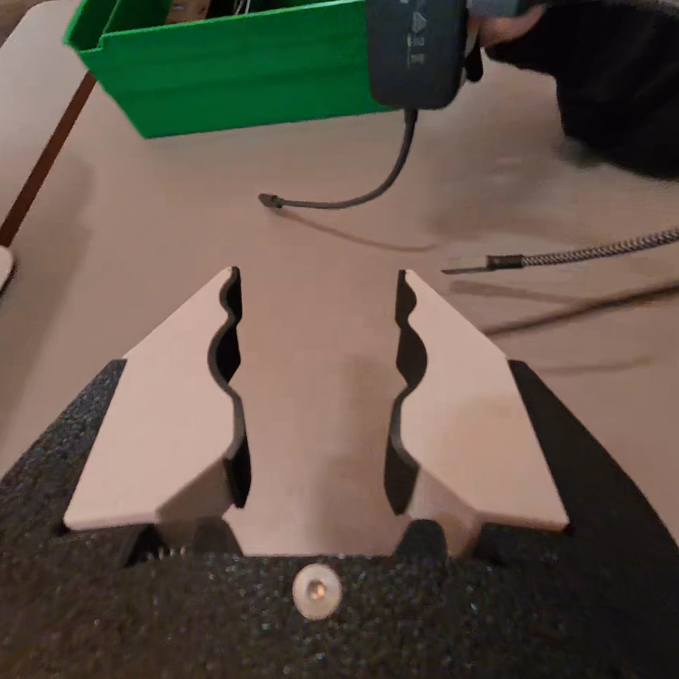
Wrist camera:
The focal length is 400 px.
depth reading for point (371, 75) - 170 mm
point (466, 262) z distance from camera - 297 mm
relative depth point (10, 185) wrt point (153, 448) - 311 mm
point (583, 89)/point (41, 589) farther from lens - point (583, 89)
